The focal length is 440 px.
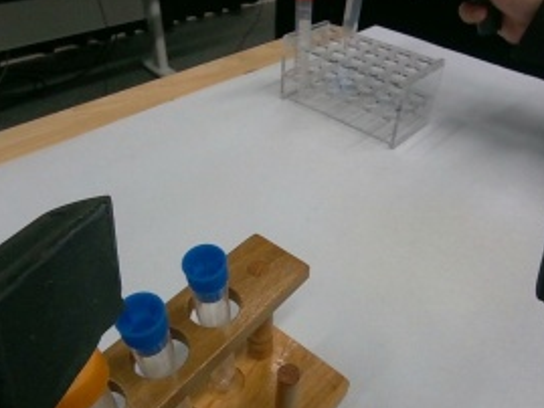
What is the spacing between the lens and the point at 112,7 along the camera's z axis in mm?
1719

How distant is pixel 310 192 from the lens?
38.6 cm

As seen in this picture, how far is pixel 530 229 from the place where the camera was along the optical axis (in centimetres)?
35.4

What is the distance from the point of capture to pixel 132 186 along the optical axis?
0.389 meters

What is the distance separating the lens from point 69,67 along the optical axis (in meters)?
1.992

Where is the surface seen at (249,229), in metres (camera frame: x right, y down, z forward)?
(-0.017, 0.020, 0.351)

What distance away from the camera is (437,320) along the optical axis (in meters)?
0.286

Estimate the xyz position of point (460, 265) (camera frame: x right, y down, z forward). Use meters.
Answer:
(0.141, 0.046, 0.323)

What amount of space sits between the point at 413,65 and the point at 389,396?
32.2 cm

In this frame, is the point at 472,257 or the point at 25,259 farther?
the point at 472,257

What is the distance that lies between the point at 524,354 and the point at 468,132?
271 mm

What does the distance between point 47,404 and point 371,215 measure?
0.320 meters

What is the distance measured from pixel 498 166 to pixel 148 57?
6.485 feet

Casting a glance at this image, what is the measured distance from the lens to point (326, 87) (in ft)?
1.536

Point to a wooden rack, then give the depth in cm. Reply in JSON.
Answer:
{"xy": [263, 289], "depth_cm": 19.8}

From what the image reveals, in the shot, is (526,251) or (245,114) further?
(245,114)

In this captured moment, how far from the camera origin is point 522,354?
0.877 feet

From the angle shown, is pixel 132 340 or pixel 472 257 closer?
pixel 132 340
